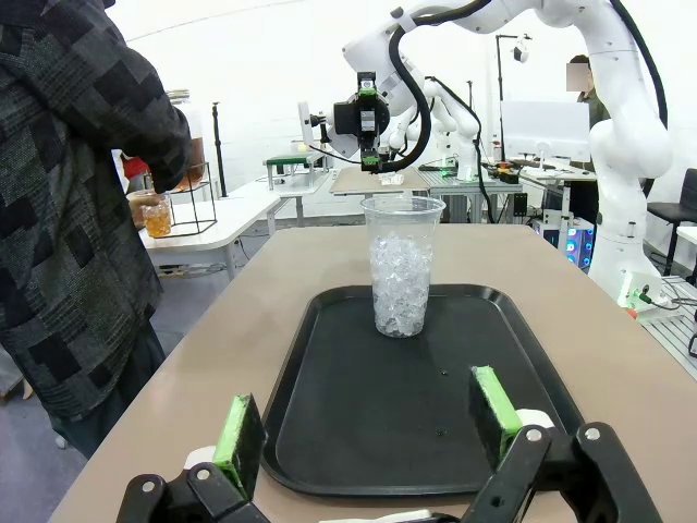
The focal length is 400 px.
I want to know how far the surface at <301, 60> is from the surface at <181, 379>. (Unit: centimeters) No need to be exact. About 355 cm, straight-line.
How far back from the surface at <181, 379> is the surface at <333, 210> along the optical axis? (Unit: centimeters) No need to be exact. The gap is 358 cm.
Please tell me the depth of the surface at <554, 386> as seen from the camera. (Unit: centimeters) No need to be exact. About 32 cm from the camera.
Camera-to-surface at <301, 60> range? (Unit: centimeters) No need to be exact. The depth is 328 cm.
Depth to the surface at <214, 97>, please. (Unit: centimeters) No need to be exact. Somewhere near 348 cm.
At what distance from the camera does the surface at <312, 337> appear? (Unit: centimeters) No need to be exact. 46 cm or so.
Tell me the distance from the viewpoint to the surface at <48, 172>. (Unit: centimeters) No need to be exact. Roughly 35 cm.
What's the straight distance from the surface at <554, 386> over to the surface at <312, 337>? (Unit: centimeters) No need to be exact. Just about 27 cm.
